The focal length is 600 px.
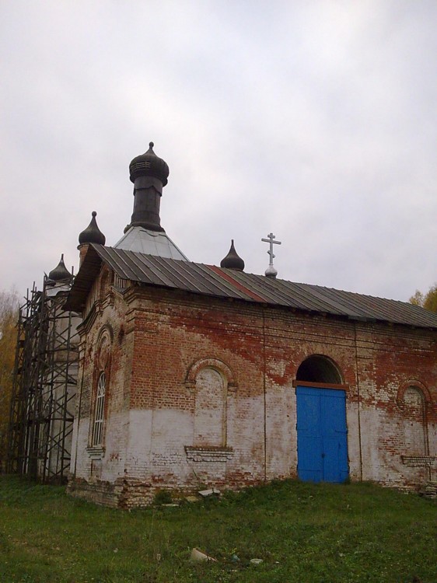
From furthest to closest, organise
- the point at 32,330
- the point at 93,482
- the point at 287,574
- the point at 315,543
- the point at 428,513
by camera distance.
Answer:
the point at 32,330
the point at 93,482
the point at 428,513
the point at 315,543
the point at 287,574

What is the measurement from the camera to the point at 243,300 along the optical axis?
43.0 ft

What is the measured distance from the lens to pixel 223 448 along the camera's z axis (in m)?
12.3

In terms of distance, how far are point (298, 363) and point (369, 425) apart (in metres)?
2.31

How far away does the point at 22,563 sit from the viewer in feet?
23.1

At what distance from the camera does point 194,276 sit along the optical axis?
1403 cm

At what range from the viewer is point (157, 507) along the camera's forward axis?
11.1 meters

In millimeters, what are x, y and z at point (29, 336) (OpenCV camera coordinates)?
(-7402, 1786, 23641)

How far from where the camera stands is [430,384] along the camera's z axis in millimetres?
15266

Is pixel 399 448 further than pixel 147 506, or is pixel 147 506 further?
pixel 399 448

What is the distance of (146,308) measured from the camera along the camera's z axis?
40.2 ft

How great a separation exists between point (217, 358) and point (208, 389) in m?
0.69

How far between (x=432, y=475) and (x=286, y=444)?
411cm

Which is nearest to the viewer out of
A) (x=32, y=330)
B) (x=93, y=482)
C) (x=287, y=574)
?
(x=287, y=574)

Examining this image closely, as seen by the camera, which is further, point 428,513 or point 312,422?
point 312,422

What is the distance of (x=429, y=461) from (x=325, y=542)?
25.1 feet

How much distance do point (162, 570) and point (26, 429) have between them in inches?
703

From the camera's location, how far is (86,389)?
15133mm

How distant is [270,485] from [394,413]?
397 centimetres

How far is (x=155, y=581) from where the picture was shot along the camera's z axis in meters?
6.44

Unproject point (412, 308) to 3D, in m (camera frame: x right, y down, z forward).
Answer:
(5.74, 0.49, 17.81)

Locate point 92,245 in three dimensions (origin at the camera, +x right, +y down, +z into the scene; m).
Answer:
(-3.02, -1.11, 14.50)

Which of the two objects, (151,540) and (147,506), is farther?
(147,506)
